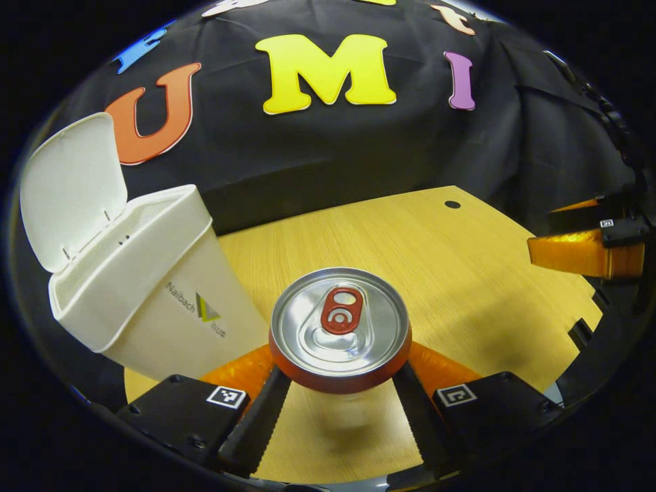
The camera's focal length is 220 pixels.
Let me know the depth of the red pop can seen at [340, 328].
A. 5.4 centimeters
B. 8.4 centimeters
B
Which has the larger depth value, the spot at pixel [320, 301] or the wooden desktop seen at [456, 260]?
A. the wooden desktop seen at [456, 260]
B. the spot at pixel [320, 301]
A
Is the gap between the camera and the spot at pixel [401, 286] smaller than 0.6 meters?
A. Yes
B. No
A
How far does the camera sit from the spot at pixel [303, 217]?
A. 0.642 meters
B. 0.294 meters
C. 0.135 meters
A
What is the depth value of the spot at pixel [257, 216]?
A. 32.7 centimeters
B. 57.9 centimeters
B
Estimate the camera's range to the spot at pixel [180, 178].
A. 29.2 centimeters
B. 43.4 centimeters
B
